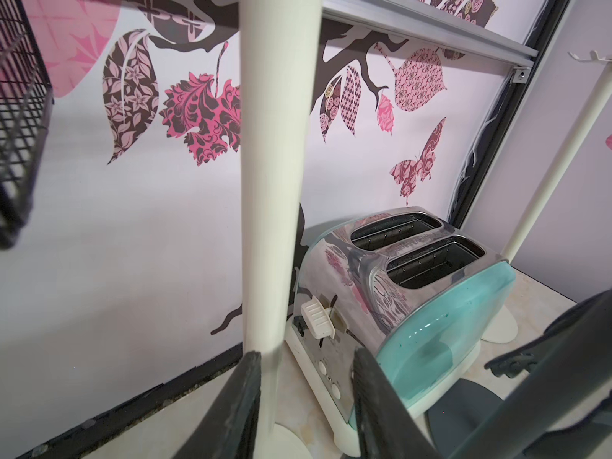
The camera sees point [459, 297] at a depth of 25.4 cm.
The depth at the mint toaster @ [446, 317] is 24.1 cm.
Along the camera's viewing axis, point [122, 103] is 20.0 cm out.
Point [335, 155] is at a depth of 37.6 cm.
A straight line from point [477, 360] to the mint toaster @ [446, 317] would be 26.6 cm long.
As far as I can tell, point [33, 310] is 22.8 cm from the camera.
From point [459, 297] to point [335, 155] it is 23.2 cm.
Of point [477, 360] and point [111, 48], the one sitting further away is point [477, 360].
